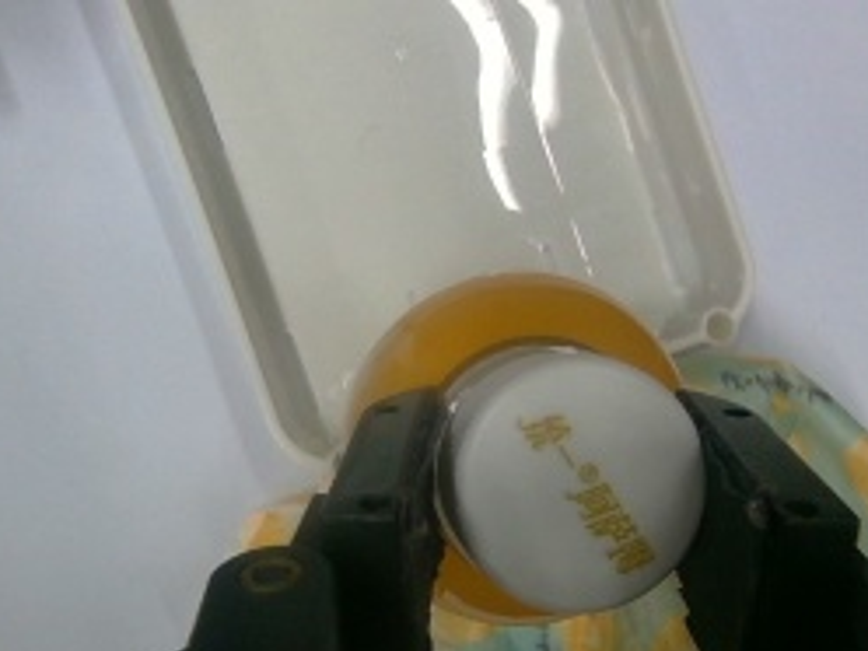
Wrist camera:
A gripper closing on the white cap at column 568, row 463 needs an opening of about 3.2 cm.
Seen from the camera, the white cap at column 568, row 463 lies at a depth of 9.2 cm.
